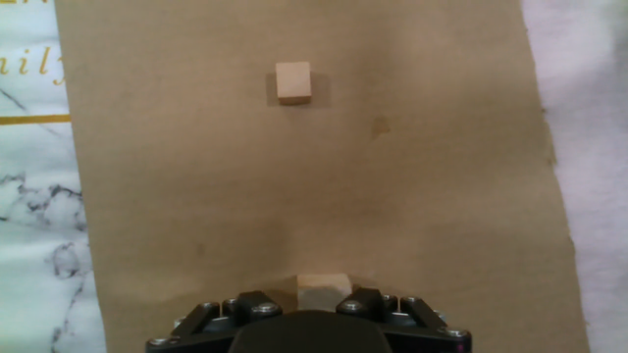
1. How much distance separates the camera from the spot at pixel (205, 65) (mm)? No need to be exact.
About 273 mm from the camera.
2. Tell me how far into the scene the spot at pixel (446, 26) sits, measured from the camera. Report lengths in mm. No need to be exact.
The spot at pixel (446, 26) sits about 279 mm away.
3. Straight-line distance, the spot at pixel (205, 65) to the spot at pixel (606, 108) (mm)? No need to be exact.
They're about 256 mm apart.
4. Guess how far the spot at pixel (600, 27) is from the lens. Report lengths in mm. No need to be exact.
287 mm, roughly.
